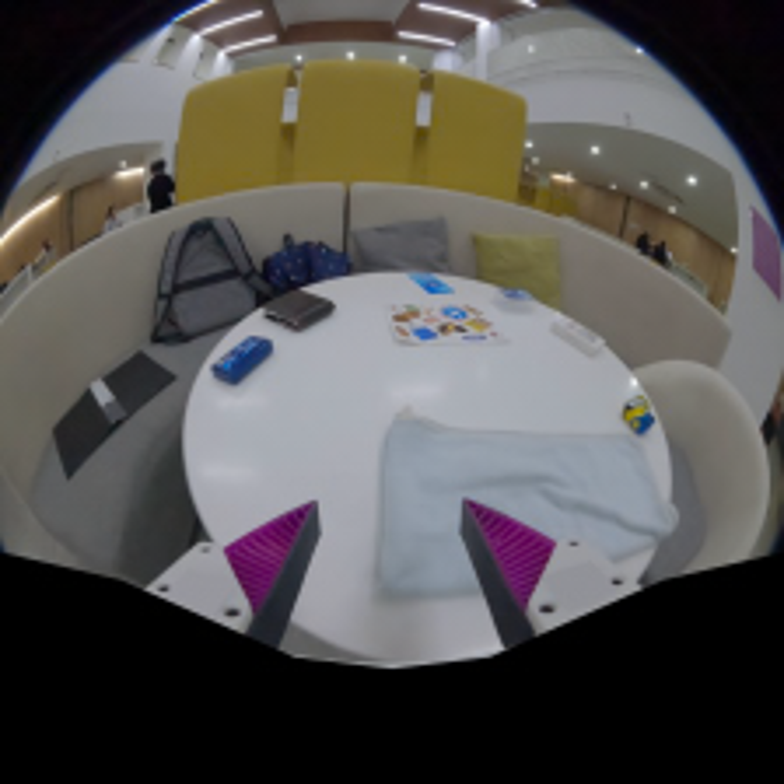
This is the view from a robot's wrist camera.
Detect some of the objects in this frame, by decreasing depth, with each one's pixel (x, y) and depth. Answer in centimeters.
- gray cushion: [418, 246], 117.1 cm
- yellow-green cushion: [530, 264], 116.3 cm
- navy blue patterned bag: [292, 267], 104.6 cm
- gray backpack: [208, 278], 91.0 cm
- blue packet: [428, 281], 73.3 cm
- sticker sheet: [411, 323], 56.1 cm
- white box: [586, 341], 54.5 cm
- dark brown wallet: [299, 309], 53.0 cm
- blue pencil case: [253, 351], 42.5 cm
- yellow and blue packet: [638, 418], 37.5 cm
- light blue cloth: [600, 491], 29.0 cm

